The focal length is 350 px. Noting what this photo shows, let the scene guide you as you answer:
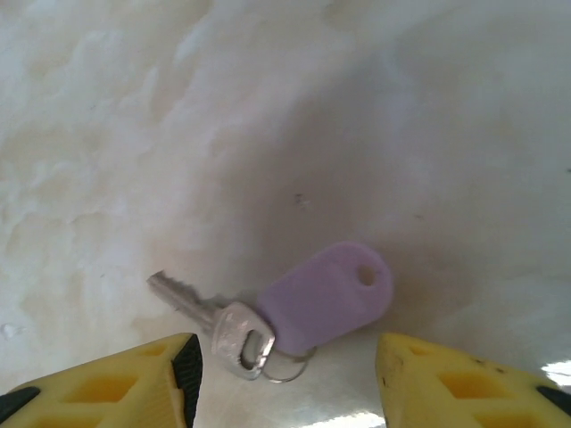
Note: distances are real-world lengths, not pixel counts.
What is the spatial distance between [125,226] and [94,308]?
0.037 metres

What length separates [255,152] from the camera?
0.114m

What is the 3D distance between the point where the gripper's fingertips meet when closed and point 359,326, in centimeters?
2.1

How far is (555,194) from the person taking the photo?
0.276ft

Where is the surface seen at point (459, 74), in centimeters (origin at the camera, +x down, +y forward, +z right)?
(-3.8, 9.2, 4.6)

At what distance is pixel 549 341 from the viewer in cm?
8.5

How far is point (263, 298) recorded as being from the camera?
112mm

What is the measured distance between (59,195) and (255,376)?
0.111 m

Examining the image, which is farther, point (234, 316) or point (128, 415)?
point (234, 316)

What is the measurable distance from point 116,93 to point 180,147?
3.9 cm

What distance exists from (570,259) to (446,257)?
27mm

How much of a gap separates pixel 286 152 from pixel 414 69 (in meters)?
0.043

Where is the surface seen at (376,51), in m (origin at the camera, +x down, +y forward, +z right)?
(-0.047, 0.099, 0.026)

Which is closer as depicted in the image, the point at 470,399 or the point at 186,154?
the point at 470,399

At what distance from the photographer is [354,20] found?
10.2 centimetres

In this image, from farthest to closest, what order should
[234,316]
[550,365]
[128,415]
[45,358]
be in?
[45,358] → [234,316] → [550,365] → [128,415]

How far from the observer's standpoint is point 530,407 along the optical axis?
2.27 inches

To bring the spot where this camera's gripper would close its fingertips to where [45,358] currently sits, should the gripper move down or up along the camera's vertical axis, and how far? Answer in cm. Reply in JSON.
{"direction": "down", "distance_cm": 2.6}

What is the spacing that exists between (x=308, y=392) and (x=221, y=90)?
101 mm

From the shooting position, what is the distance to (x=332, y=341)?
0.343 ft

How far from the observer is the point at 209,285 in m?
0.120

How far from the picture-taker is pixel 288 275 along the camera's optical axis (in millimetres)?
108

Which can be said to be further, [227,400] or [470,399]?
[227,400]

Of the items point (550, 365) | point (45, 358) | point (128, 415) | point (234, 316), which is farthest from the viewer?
point (45, 358)

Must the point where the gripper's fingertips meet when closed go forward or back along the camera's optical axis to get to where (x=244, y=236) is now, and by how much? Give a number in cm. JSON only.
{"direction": "forward", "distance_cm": 2.2}

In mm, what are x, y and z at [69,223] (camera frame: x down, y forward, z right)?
(2, 146, -91)

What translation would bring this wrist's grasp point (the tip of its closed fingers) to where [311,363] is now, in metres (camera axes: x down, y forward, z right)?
(0.009, 0.013, 0.007)
